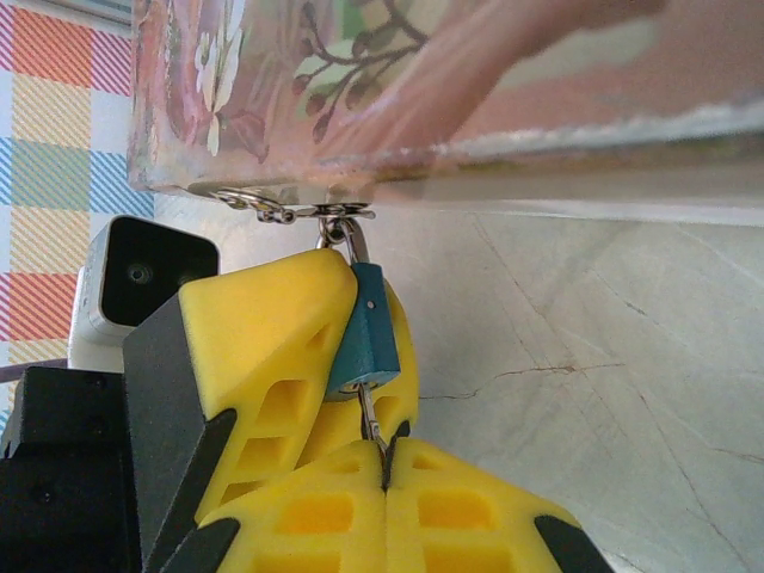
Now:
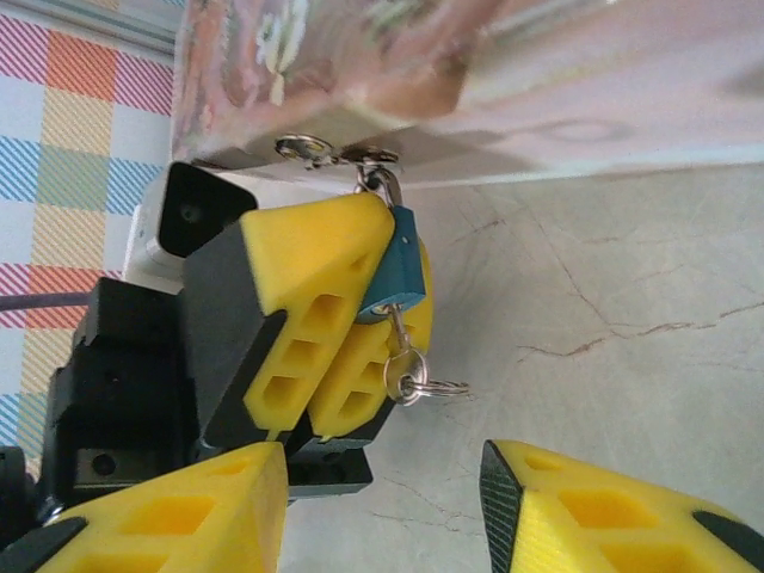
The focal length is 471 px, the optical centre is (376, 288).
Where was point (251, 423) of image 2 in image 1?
moved
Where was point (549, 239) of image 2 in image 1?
[655, 422]
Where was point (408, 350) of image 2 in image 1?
moved
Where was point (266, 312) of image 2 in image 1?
moved
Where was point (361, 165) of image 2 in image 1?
moved
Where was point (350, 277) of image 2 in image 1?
moved
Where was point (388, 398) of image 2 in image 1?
moved
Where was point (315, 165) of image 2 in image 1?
moved
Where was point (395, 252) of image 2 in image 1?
moved
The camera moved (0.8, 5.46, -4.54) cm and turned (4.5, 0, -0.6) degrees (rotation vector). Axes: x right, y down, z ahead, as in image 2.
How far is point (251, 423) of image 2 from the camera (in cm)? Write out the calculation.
Same point in image 1: it moved, so can't triangulate
Depth ≈ 11.7 cm
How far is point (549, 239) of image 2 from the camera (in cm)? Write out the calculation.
Same point in image 1: (655, 422)
Lens distortion: small
With the camera's turn undone = (655, 422) rotated by (-4.5, 0, 0.6) degrees = (661, 466)
Parallax in y = 466 - 239 = 227 px
Pixels from centre = 466 - 288 = 178 px
Depth = (focal length · move down - pixels from centre · move ahead) / parallax = (471 · 5.46 - 178 · (-4.54)) / 227 = (2571.66 - (-808.12)) / 227 = 3379.78 / 227 = 14.9 cm
